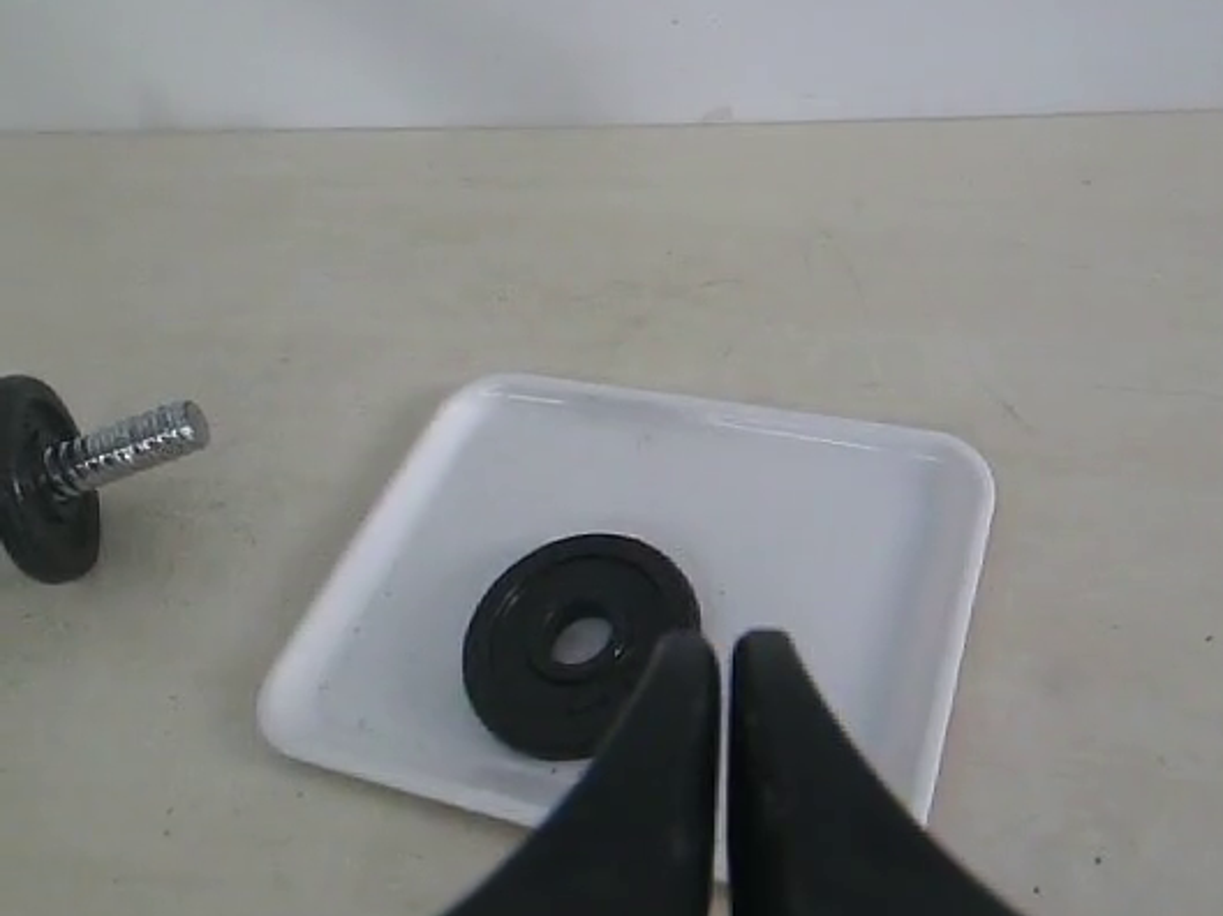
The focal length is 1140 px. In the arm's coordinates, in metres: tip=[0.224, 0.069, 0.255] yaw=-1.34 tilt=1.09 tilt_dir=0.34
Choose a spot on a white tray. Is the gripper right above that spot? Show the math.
White tray: pixel (835, 533)
Going straight down, the gripper lands: below the image
Offset right in the image ≈ -0.011 m
Offset up in the image ≈ 0.213 m
Image right, in the arm's axes = (cos(yaw), sin(yaw)) = (cos(-1.34), sin(-1.34)) = (0.229, -0.973)
Image up, in the arm's axes = (-sin(yaw), cos(yaw)) = (0.973, 0.229)
Move = offset right * image right + offset up * image up = -0.011 * (0.229, -0.973) + 0.213 * (0.973, 0.229) = (0.205, 0.059) m
Goal = tip + move = (0.224, 0.069) + (0.205, 0.059) = (0.429, 0.128) m
Distance to move = sqrt(0.205^2 + 0.059^2) = 0.213 m
Lined up (within 0.02 m)? 0.213 >= 0.02, so no
